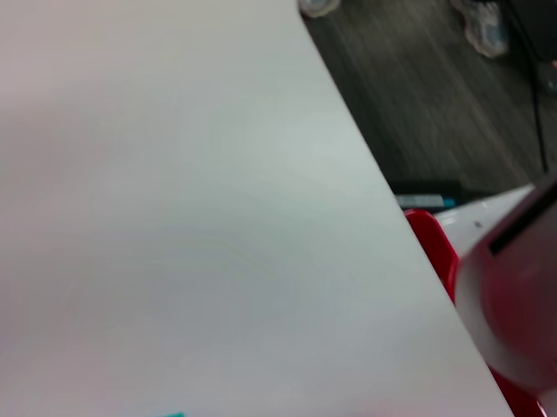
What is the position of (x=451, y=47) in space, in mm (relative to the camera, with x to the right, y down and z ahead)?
(442, -414, 1414)

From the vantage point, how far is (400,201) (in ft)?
3.56

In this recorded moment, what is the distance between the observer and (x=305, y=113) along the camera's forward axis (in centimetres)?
29.4

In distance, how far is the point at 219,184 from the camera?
0.27 meters

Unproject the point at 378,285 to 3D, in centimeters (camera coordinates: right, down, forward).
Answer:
(4.6, 3.6, 25.1)

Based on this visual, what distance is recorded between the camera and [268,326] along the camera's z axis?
9.34 inches

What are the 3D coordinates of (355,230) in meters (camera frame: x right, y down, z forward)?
(0.037, 0.011, 0.264)

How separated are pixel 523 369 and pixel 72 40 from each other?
1.901 ft

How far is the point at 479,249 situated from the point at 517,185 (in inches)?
24.90

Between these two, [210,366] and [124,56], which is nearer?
[210,366]

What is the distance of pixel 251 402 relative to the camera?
222 mm

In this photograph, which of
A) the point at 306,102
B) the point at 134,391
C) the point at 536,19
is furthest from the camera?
the point at 536,19

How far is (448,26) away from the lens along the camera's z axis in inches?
57.05

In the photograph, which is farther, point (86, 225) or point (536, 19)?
point (536, 19)

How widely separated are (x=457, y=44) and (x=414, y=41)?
0.367ft

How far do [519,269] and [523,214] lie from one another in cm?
6.6

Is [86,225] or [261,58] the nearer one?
[86,225]

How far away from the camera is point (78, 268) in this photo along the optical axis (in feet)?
0.80

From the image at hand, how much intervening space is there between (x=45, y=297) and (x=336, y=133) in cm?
16.3

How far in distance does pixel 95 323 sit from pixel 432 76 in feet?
4.18

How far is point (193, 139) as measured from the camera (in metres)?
0.28

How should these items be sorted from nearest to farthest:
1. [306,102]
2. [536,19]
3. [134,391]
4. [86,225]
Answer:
[134,391] < [86,225] < [306,102] < [536,19]

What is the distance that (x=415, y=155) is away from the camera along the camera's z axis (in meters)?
1.24
